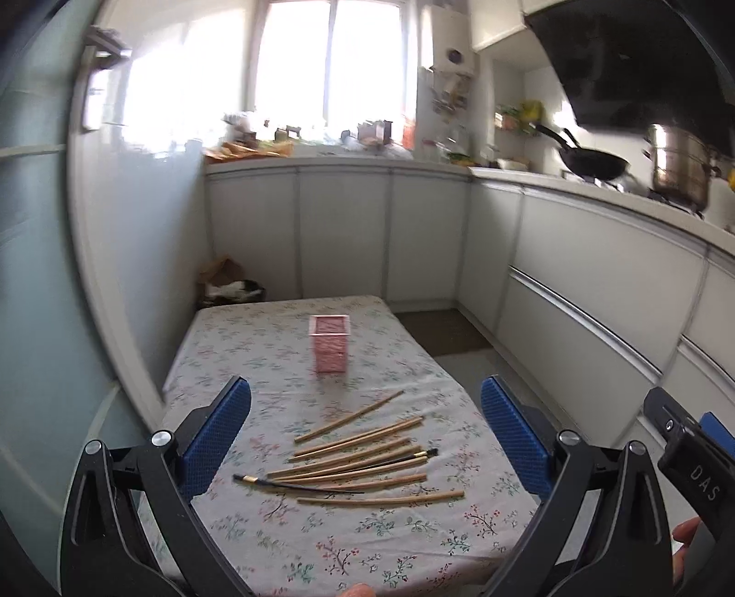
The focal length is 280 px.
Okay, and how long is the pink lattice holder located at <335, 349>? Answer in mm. 121mm
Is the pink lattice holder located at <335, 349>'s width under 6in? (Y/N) Y
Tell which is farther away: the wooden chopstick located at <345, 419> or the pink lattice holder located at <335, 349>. the pink lattice holder
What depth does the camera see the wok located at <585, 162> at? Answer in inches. 28.0in
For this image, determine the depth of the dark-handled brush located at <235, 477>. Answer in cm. 33.1cm
